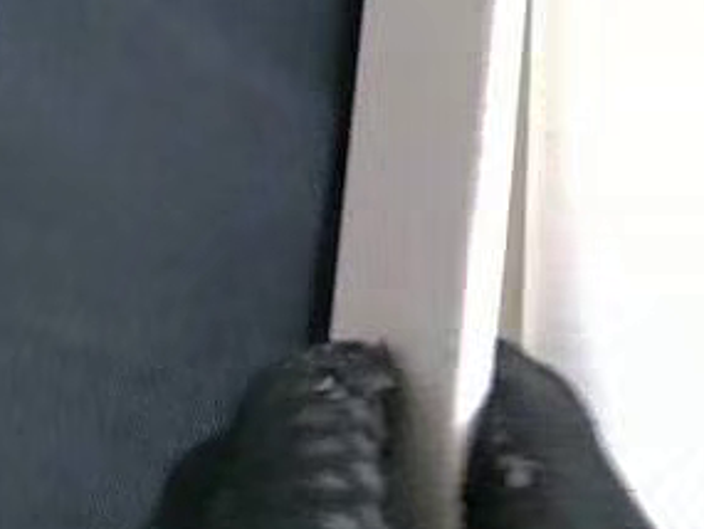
[INFO] direct distance point (477, 191)–point (416, 394) (millimetres): 18
[INFO] distance camera to point (356, 179) (millimetres): 109
[INFO] point (208, 315) depth value (millimetres): 108
[INFO] point (186, 206) z distance from camera (millimetres): 111
